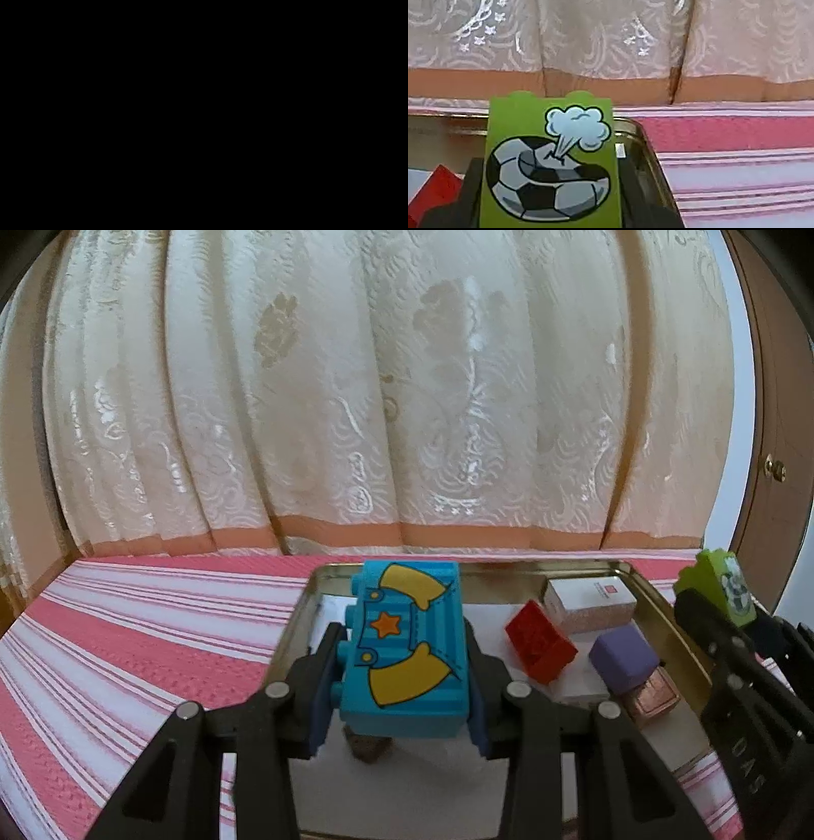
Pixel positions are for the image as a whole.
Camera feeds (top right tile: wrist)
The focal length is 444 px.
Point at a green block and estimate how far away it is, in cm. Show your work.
Location: (550, 173)
Opposite edges: (483, 181), (619, 181)
Apparent size = 619 - 483 = 136 px
True size ≈ 3.1 cm
Depth = focal length × true size / apparent size = 444 × 3.1 / 136 = 10.1 cm
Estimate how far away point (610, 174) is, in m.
0.098
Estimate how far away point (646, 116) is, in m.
0.374
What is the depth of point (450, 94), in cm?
39.1
